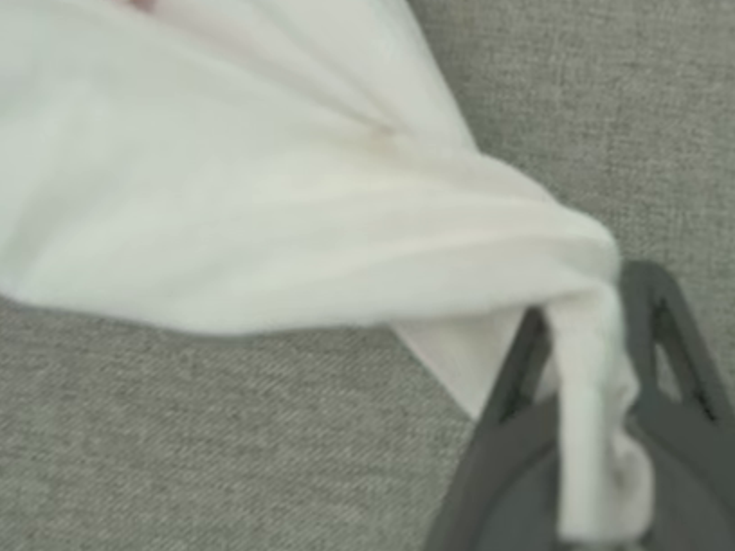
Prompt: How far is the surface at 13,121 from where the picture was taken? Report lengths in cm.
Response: 15.1 cm

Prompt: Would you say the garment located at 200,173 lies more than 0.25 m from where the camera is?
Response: no

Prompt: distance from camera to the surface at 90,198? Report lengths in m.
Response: 0.149 m

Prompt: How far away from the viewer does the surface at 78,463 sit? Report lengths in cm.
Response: 16.1 cm

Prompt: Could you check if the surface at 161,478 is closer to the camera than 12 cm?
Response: no

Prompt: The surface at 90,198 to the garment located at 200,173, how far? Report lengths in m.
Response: 0.018 m

